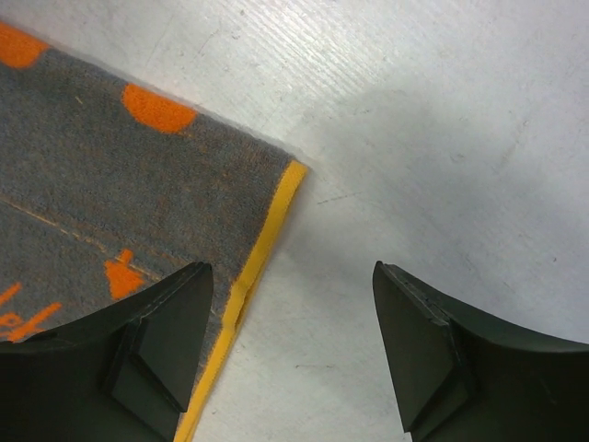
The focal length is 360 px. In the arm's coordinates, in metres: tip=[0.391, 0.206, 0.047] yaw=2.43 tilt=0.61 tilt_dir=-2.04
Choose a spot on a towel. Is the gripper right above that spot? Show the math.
Towel: at (125, 184)
Where the gripper would land: (299, 235)
Gap right in the image ≈ -0.094 m
Gap up in the image ≈ 0.023 m
Image right, in the arm's axes = (cos(yaw), sin(yaw)) = (cos(2.43), sin(2.43)) = (-0.757, 0.653)
Image up, in the arm's axes = (-sin(yaw), cos(yaw)) = (-0.653, -0.757)
Move = gap right × image right + gap up × image up = -0.094 × (-0.757, 0.653) + 0.023 × (-0.653, -0.757) = (0.056, -0.079) m
Target = tip + move = (0.391, 0.206) + (0.056, -0.079) = (0.447, 0.127) m
Distance to move = √(0.056² + (-0.079)²) = 0.097 m
Lined up (within 0.02 m)? 0.097 ≥ 0.02, so no
